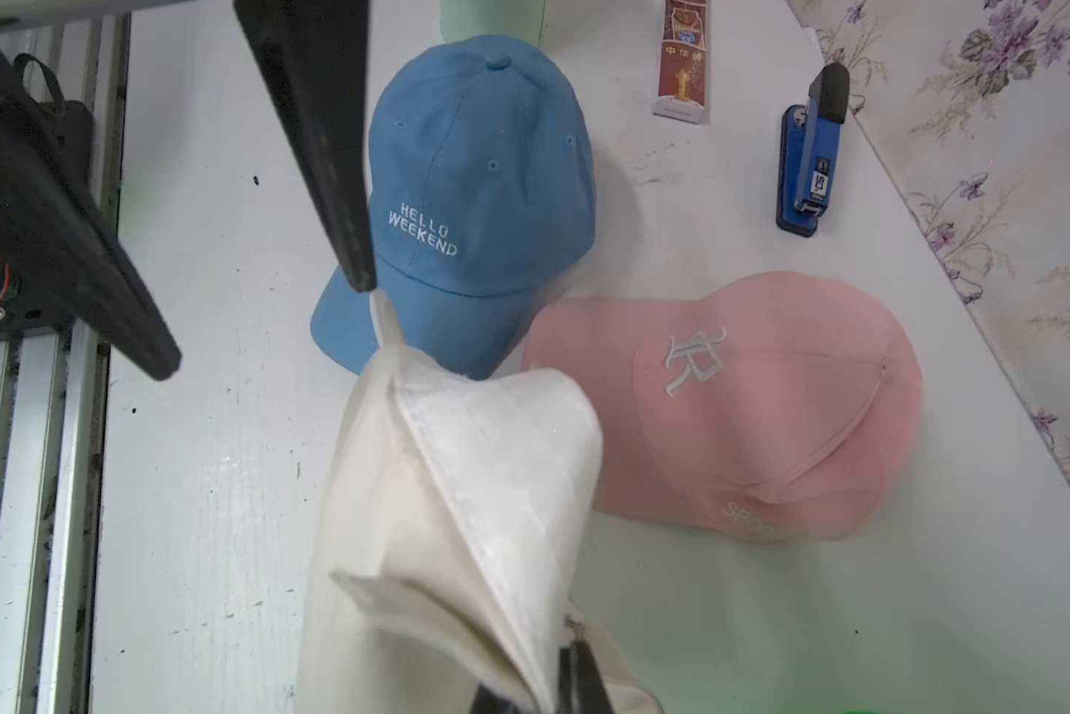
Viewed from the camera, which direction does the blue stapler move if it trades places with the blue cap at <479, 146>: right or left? Left.
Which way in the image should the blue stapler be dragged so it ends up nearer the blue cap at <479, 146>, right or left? Left.
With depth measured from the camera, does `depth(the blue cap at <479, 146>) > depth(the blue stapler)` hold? No.
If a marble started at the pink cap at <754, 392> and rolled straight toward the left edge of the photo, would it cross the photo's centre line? Yes.
